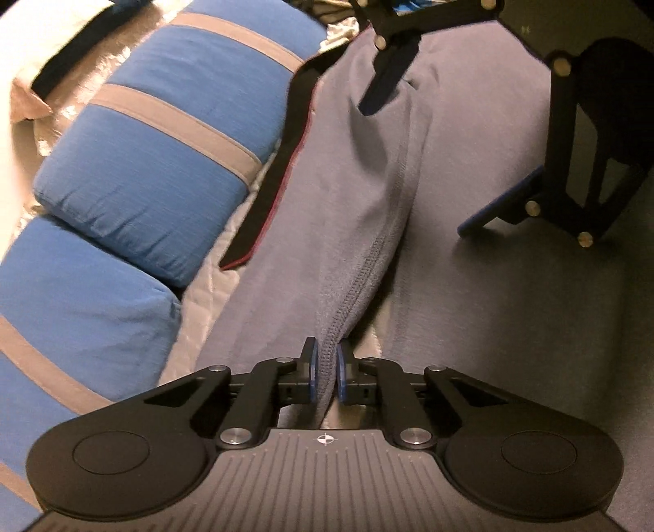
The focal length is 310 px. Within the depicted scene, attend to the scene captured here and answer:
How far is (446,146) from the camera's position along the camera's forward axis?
19.8 centimetres

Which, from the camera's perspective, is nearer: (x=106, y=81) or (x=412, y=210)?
(x=412, y=210)

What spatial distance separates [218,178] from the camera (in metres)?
0.397

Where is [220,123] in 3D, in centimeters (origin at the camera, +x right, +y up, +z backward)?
(-15.5, 22.5, -39.1)

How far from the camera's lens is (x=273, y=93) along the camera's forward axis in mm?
431

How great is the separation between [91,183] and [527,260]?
18.55 inches

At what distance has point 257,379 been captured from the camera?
3.48 inches

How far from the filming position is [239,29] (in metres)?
0.400

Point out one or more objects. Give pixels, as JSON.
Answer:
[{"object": "grey fleece garment", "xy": [339, 197]}]

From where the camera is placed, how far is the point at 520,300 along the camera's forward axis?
126 millimetres

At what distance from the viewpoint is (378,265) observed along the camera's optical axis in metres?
0.187

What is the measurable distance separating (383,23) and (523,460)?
20.5 cm

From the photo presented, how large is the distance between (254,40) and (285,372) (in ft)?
1.836

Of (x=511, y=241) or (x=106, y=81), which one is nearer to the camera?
(x=511, y=241)

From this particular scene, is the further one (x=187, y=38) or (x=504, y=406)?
(x=187, y=38)

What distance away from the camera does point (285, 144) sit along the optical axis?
40.3 cm

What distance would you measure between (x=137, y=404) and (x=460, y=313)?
0.147 m

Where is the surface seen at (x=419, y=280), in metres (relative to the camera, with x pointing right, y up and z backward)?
(0.056, -0.002, -0.177)
